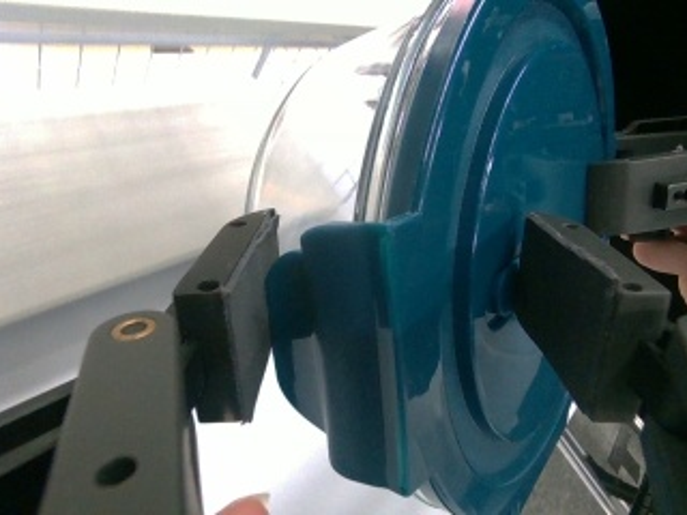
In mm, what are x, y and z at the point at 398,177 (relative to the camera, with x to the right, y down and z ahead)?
(11, -15, 89)

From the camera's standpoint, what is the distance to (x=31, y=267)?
272 millimetres

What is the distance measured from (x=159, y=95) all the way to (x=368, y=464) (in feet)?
1.221

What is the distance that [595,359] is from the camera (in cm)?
7.8

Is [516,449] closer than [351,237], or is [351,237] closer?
[351,237]

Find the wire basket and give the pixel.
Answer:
[129,50]

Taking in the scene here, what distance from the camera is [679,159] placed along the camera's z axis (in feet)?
0.542

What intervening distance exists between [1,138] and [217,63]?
0.200 m

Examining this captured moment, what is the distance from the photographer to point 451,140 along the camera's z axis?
0.090 metres

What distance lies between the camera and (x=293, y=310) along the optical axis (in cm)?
9.9

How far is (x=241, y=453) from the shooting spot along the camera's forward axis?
29.1 centimetres

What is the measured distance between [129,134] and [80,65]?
6.8 cm

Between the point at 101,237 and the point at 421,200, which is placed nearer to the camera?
the point at 421,200

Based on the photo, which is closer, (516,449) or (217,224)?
(516,449)

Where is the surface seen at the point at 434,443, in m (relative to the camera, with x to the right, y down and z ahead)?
(0.019, 0.039, 0.096)

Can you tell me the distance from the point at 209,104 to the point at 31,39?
4.99 inches

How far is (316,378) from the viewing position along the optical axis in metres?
0.104

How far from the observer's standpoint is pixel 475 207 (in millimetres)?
96
